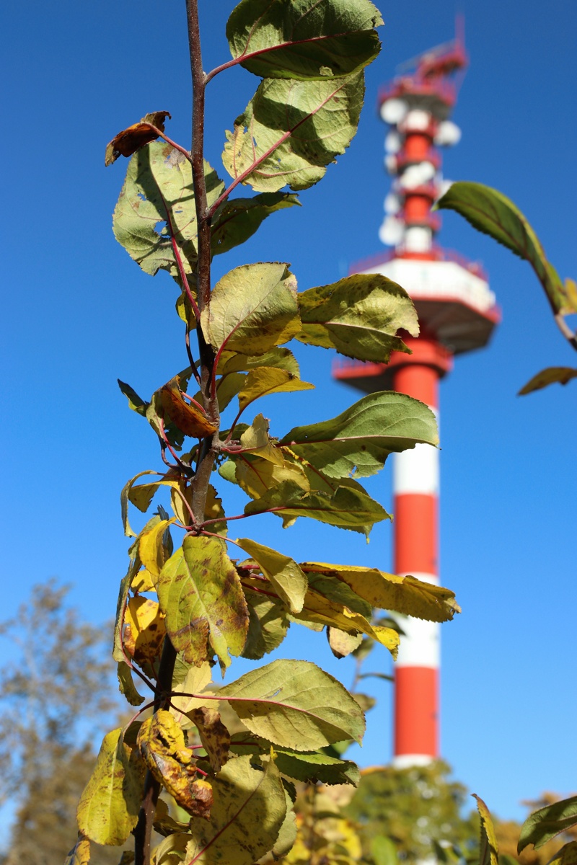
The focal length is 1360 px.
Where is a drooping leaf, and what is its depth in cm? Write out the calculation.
Pixel: (364, 434)
Endpoints: (281, 445), (433, 415)
Size in pixels = sqrt((433 - 281)**2 + (445 - 415)**2) = 155 px
Real size ~ 6.9 cm
Depth = focal length * real size / size in pixels = 1360 * 6.9 / 155 = 60.5 cm
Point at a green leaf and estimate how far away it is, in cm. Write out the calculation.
Pixel: (391, 591)
Endpoints: (300, 563), (459, 611)
Size in pixels = sqrt((459 - 300)**2 + (611 - 563)**2) = 166 px
Real size ~ 7.2 cm
Depth = focal length * real size / size in pixels = 1360 * 7.2 / 166 = 59.0 cm
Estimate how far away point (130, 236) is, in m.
0.64
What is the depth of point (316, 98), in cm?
61.4
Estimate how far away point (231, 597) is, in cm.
54.2
